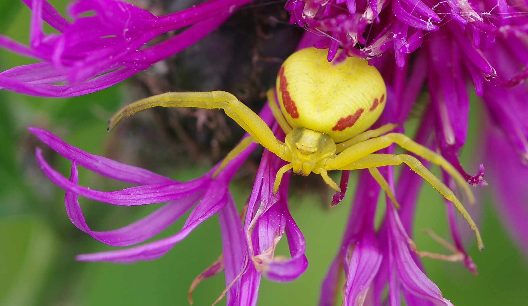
[INFO] the yellow crab spider located at (319, 121) measured length: 20 mm.
[INFO] the magenta petal located at (126, 193) camera range: 44 mm.
[INFO] the yellow crab spider located at (319, 121) z distance from camera: 44 mm.
